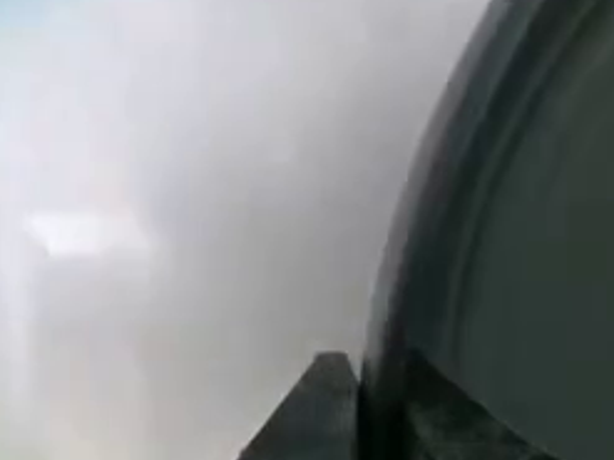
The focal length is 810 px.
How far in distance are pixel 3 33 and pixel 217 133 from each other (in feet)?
0.192

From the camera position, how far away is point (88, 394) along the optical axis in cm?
20.3

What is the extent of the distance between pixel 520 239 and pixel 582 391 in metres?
0.030

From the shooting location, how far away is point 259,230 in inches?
8.23

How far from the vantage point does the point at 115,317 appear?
20.4cm

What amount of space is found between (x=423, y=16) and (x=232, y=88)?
5.4 cm

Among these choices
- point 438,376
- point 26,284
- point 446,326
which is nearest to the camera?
point 438,376

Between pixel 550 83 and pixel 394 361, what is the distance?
4.7cm

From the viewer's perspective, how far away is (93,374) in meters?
0.203

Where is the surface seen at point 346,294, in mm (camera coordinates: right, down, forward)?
(10, 17, 211)

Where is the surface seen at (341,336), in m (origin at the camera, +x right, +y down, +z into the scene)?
(0.009, 0.028, 0.211)

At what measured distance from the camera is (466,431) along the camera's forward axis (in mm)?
79

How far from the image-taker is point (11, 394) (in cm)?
20.0

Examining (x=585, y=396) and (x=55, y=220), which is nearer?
(x=585, y=396)

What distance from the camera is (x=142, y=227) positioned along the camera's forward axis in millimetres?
205

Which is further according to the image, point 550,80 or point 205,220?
point 205,220

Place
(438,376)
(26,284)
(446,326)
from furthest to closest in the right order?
1. (26,284)
2. (446,326)
3. (438,376)

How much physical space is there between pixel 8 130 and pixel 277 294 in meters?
0.079

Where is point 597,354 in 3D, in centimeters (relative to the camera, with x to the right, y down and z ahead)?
(4.7, 2.0, 13.0)

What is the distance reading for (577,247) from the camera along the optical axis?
0.124 meters

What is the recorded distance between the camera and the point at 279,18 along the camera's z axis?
21.0cm

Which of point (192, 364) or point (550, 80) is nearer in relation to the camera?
point (550, 80)
